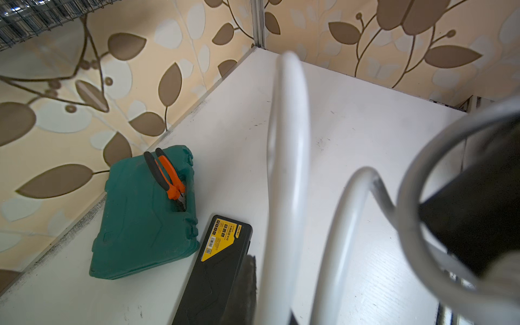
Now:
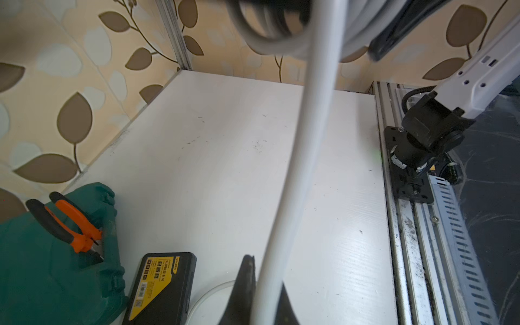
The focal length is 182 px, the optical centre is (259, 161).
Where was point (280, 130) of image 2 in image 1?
[346, 132]
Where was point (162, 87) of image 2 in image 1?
[237, 63]
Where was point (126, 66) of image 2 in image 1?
[212, 40]
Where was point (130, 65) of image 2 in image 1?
[216, 40]
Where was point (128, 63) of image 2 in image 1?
[214, 37]
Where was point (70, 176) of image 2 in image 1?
[160, 132]
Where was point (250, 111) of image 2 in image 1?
[318, 105]
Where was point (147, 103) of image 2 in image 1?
[222, 77]
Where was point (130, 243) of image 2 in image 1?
[202, 201]
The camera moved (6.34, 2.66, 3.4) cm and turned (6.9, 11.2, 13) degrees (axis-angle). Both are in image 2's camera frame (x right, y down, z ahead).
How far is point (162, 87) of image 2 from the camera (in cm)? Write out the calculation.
Same point in image 1: (237, 63)
Lens distortion: small, but non-square pixels can throw off triangulation
Depth ≈ 68.1 cm
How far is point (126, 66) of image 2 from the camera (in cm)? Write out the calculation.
Same point in image 1: (212, 40)
Lens distortion: small, but non-square pixels can throw off triangulation
Depth ≈ 54.2 cm
